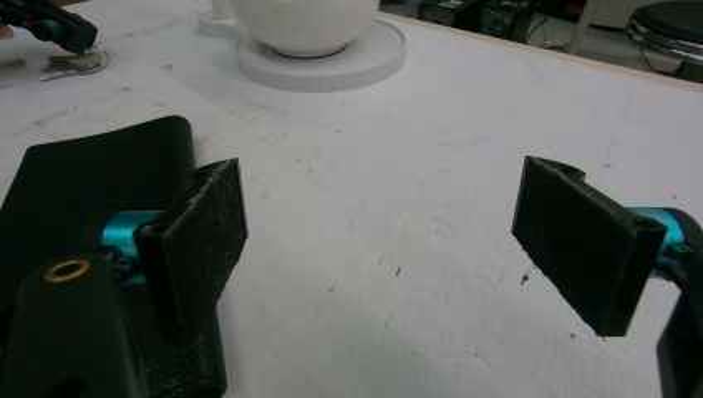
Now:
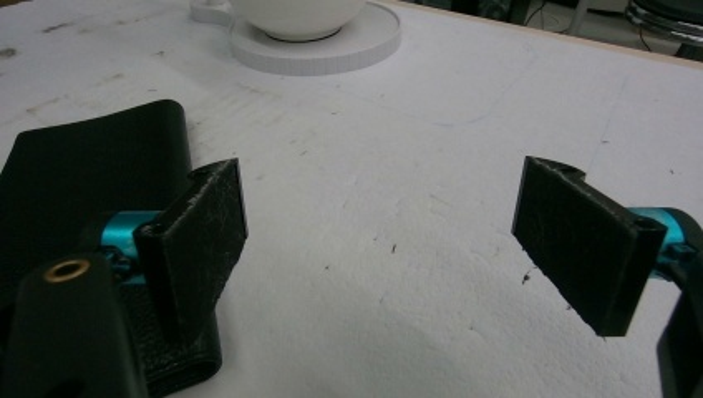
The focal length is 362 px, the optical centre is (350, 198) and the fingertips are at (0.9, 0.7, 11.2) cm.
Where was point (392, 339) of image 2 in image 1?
[396, 364]
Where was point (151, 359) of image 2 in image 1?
[157, 383]
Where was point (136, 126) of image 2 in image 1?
[144, 142]
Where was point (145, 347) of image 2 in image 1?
[151, 371]
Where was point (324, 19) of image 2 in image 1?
[330, 35]
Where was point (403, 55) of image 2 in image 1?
[409, 73]
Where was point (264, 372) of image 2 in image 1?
[268, 397]
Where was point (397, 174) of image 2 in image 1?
[401, 195]
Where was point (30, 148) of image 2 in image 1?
[38, 163]
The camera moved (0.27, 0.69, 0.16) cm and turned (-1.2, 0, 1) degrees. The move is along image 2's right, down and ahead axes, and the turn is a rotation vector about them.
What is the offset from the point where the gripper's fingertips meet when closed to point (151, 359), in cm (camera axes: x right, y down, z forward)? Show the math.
Match in image 1: (157, 383)
Lens distortion: small
With the camera's turn undone = (157, 383) rotated by (1.2, 0, -1) degrees = (162, 377)
Disparity in y = 377 - 359 = 18 px
Pixels from centre = 377 - 198 = 179 px
Depth = (focal length · move down - pixels from centre · move ahead) / disparity = (362 · 0.69 - 179 · 0.16) / 18 = (249.78 - 28.64) / 18 = 221.14 / 18 = 12.3 cm
Right of the camera = (x - centre x) · depth / focal length = (151 - 350) · 12.3 / 362 = -6.8 cm
Down from the camera = (y - centre y) · depth / focal length = (359 - 198) · 12.3 / 362 = 5.5 cm
From the fingertips = (right, down, depth) - fingertips = (-6.8, 5.5, 12.3) - (0.9, 0.7, 11.2) = (-7.7, 4.8, 1.1) cm
Between the fingers? no
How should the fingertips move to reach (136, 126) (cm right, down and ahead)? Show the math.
Match in image 1: (144, 142)
Lens distortion: small
With the camera's turn undone = (144, 142) rotated by (1.2, 0, -1) degrees = (142, 138)
Disparity in y = 138 - 126 = 12 px
Pixels from centre = 138 - 198 = -60 px
Depth = (focal length · move down - pixels from centre · move ahead) / disparity = (362 · 0.69 - (-60) · 0.16) / 12 = (249.78 - (-9.6)) / 12 = 259.38 / 12 = 21.6 cm
Right of the camera ≈ -12.9 cm
Down from the camera ≈ -4.3 cm
From the fingertips = (right, down, depth) - fingertips = (-12.9, -4.3, 21.6) - (0.9, 0.7, 11.2) = (-13.8, -5.0, 10.4) cm
Between the fingers? no
